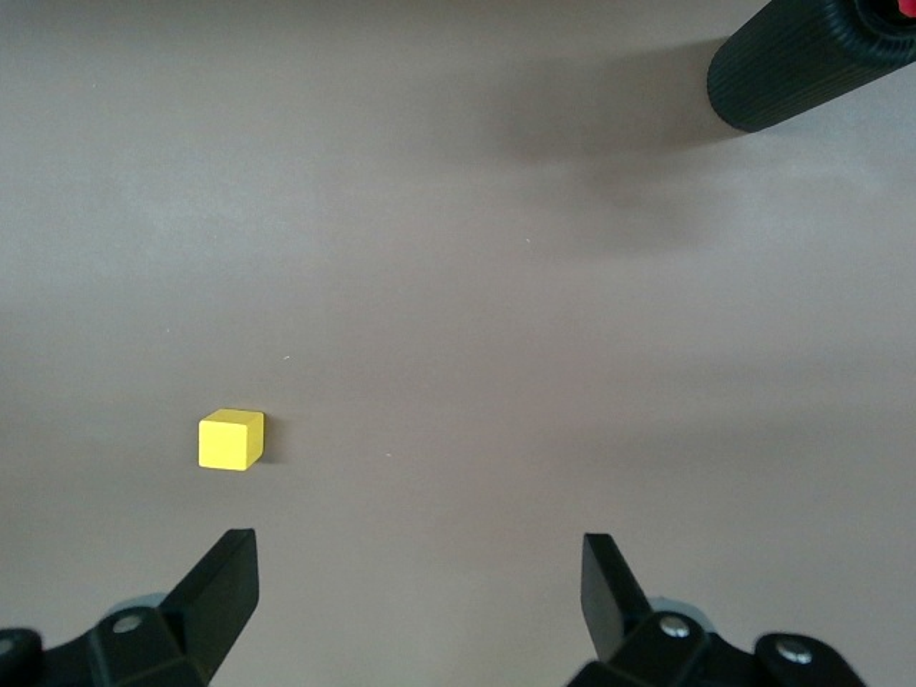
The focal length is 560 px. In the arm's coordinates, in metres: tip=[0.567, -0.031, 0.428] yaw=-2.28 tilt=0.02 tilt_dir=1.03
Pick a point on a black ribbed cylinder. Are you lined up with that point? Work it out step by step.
Black ribbed cylinder: pixel (803, 53)
Spot straight below the gripper: (457, 353)
Gap right in the picture ≈ 0.253 m
Gap up in the picture ≈ 0.235 m
Picture right, in the arm's axes = (cos(yaw), sin(yaw)) = (cos(-2.28), sin(-2.28)) = (-0.651, -0.759)
Picture up, in the arm's axes = (-sin(yaw), cos(yaw)) = (0.759, -0.651)
Move = gap right · picture right + gap up · picture up = 0.253 · (-0.651, -0.759) + 0.235 · (0.759, -0.651) = (0.014, -0.345) m
New position = tip + move = (0.567, -0.031) + (0.014, -0.345) = (0.581, -0.376) m
Distance to move = √(0.014² + (-0.345)²) = 0.345 m
Lined up (within 0.02 m)? 0.345 ≥ 0.02, so no
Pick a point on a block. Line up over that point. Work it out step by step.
Block: pixel (231, 440)
Spot straight below the gripper: (457, 353)
Gap right in the picture ≈ -0.226 m
Gap up in the picture ≈ -0.078 m
Picture right, in the arm's axes = (cos(yaw), sin(yaw)) = (cos(-2.28), sin(-2.28)) = (-0.651, -0.759)
Picture up, in the arm's axes = (-sin(yaw), cos(yaw)) = (0.759, -0.651)
Move = gap right · picture right + gap up · picture up = -0.226 · (-0.651, -0.759) + (-0.078) · (0.759, -0.651) = (0.088, 0.222) m
New position = tip + move = (0.567, -0.031) + (0.088, 0.222) = (0.655, 0.191) m
Distance to move = √(0.088² + 0.222²) = 0.239 m
Lined up to begin with (within 0.02 m)? 0.239 ≥ 0.02, so no
